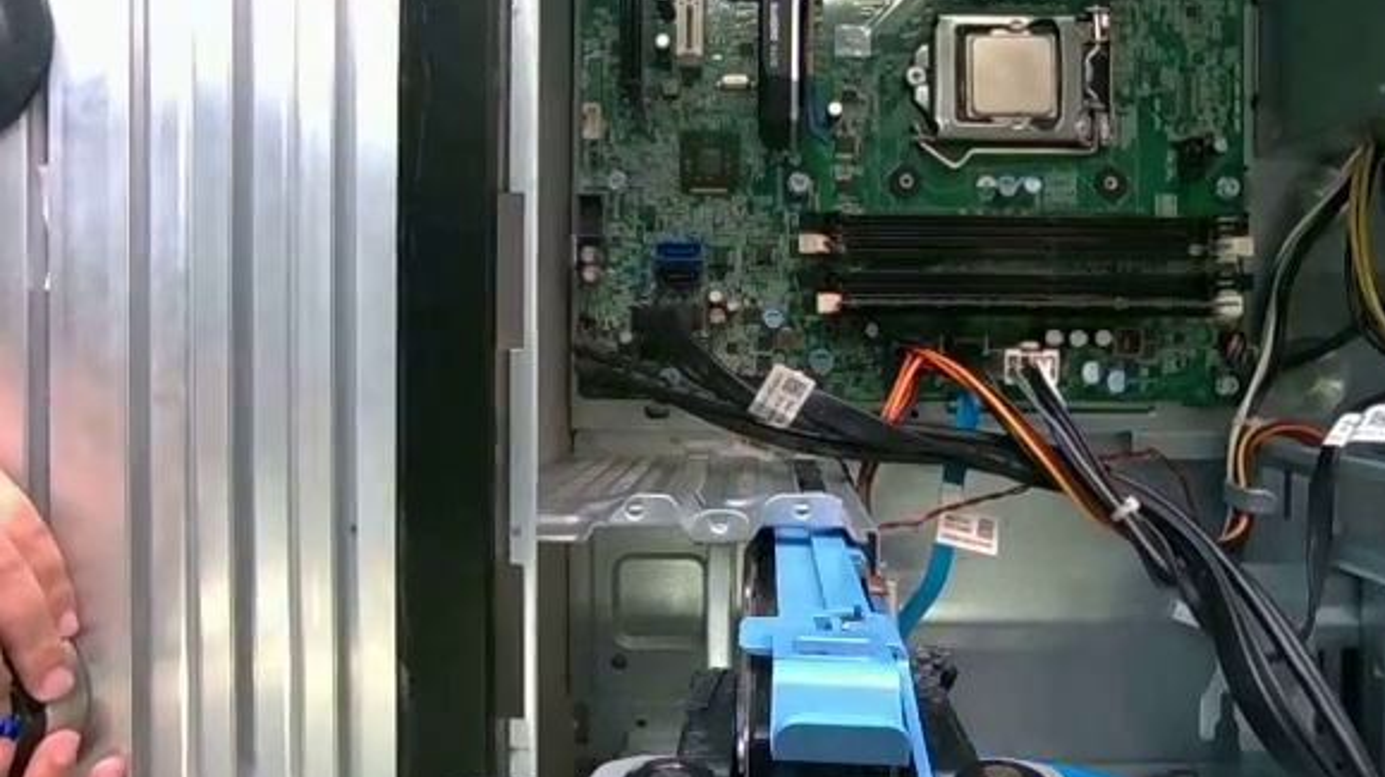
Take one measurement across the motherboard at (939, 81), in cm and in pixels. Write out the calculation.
Physical size ≈ 24.3 cm
Edge pixels: (580, 81), (1245, 81)
Size in the image = 1245 - 580 = 665 px
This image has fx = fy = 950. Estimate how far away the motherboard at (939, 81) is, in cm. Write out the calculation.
Depth = focal length × physical size / size in the image = 950 × 24.3 / 665 = 34.7 cm
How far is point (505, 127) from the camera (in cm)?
19.2
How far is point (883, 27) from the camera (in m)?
0.344
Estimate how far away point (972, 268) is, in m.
0.337
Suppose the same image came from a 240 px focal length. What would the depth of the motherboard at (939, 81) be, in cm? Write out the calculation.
Depth = focal length × physical size / size in the image = 240 × 24.3 / 665 = 8.8 cm
